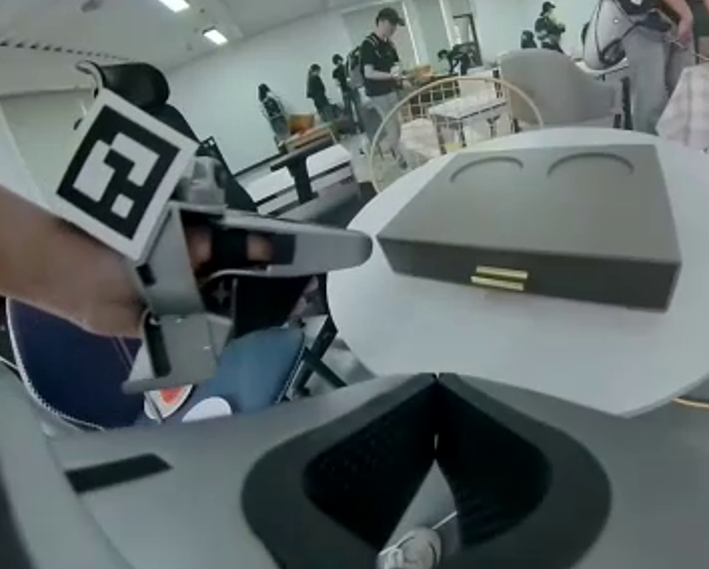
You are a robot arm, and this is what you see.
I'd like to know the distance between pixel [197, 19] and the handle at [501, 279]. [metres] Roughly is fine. About 5.56 meters, straight-line.
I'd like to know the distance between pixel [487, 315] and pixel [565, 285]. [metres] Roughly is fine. About 0.06 meters, straight-line.
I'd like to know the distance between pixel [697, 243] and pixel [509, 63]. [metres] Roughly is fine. About 0.91 meters, straight-line.
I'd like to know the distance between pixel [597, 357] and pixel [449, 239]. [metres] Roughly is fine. About 0.14 meters, straight-line.
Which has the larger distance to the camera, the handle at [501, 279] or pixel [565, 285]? the handle at [501, 279]
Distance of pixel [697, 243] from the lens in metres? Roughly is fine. Maybe 0.15 meters.
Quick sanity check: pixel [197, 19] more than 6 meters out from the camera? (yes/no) No
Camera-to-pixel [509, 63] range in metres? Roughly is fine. Somewhere near 0.71 meters.
